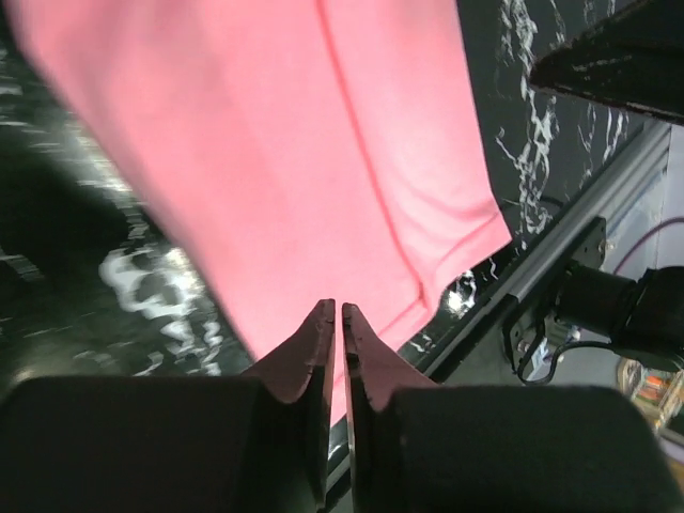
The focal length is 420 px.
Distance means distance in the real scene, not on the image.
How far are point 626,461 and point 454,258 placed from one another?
0.949 ft

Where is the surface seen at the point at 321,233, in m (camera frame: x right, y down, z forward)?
(-0.012, -0.015, 0.228)

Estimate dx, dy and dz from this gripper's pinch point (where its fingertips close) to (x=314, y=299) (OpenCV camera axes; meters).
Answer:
(-0.014, 0.003, 0.088)

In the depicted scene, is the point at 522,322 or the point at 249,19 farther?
the point at 522,322

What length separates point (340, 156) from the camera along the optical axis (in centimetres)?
22.4

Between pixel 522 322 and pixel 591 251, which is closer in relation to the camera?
pixel 522 322

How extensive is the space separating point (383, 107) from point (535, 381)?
0.385m

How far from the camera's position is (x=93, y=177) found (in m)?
0.156

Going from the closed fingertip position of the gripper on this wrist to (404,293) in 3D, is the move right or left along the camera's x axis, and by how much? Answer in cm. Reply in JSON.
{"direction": "right", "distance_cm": 4.4}

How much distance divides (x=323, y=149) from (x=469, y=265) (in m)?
0.167

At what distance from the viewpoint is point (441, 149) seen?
0.275 metres

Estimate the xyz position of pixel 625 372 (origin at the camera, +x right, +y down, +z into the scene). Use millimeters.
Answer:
(490, 195, 716)

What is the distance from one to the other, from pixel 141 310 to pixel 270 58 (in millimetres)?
125

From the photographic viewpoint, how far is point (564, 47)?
6.95 inches

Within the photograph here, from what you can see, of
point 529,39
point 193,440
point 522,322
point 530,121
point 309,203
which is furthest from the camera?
point 522,322

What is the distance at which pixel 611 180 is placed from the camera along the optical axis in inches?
18.79

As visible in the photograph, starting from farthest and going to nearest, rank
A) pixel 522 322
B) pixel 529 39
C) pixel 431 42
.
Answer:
pixel 522 322 → pixel 529 39 → pixel 431 42

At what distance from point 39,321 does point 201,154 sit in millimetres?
90

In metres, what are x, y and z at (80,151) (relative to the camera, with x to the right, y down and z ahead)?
(-0.096, -0.040, 0.151)

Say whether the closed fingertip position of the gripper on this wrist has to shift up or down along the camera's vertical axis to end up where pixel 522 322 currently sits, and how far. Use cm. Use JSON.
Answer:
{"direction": "down", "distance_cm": 4.1}

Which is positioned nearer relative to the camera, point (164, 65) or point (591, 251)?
point (164, 65)

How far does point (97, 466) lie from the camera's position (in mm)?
30

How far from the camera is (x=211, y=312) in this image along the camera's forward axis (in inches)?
7.96

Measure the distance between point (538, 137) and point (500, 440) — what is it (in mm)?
374

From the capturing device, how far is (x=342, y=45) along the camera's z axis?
0.679 feet

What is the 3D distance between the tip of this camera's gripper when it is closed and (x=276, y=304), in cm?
8.0

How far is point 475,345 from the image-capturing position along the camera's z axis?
375 millimetres
